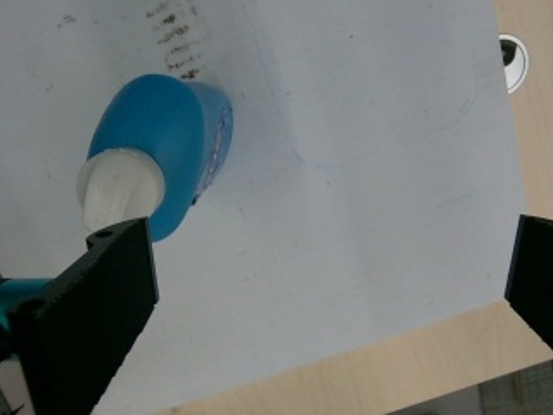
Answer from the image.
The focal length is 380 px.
the bottle @ (x=161, y=151) range from camera ... 6.7 inches
pixel (x=273, y=270) distance from viewpoint ... 14.6 inches
pixel (x=386, y=121) camera range ... 13.2 inches
straight-line distance pixel (x=500, y=265) to pixel (x=533, y=300) ... 13.3 inches
closest to lens, pixel (x=500, y=265) or pixel (x=185, y=37) ... pixel (x=185, y=37)
pixel (x=533, y=300) vs pixel (x=317, y=101) farther ... pixel (x=317, y=101)
camera depth of pixel (x=178, y=277) ... 14.6 inches
line length the bottle @ (x=161, y=151) to pixel (x=317, y=101) ... 7.7 inches
